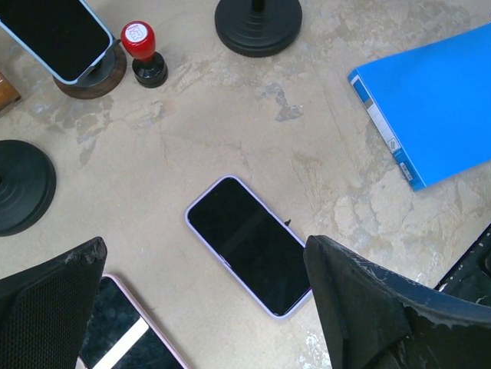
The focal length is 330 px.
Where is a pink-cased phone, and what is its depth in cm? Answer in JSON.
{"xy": [112, 277], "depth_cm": 33.8}
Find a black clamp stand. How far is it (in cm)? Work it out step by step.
Location: (256, 23)
Endpoints: (215, 28), (299, 28)
Size in the image = 299 - 215 = 84 px
Physical size ~ 10.5 cm
Depth = focal length * physical size / size in the image = 330 * 10.5 / 84 = 41.2 cm
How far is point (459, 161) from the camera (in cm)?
36.1
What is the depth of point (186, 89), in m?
0.409
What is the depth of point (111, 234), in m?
0.362
